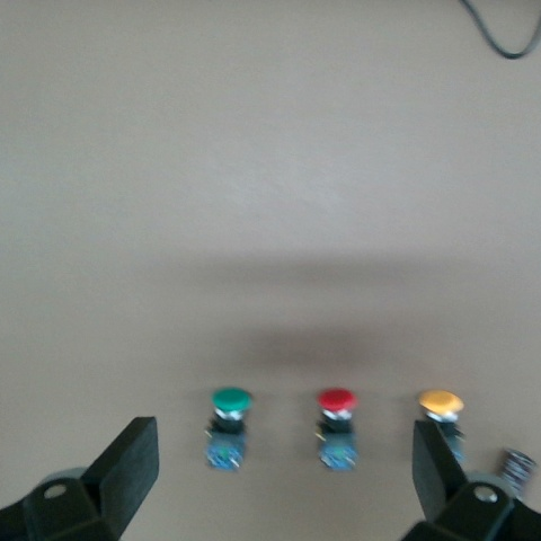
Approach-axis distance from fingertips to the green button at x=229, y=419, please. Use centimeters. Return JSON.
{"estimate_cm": 27.2}
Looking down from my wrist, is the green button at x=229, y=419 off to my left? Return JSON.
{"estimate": true}
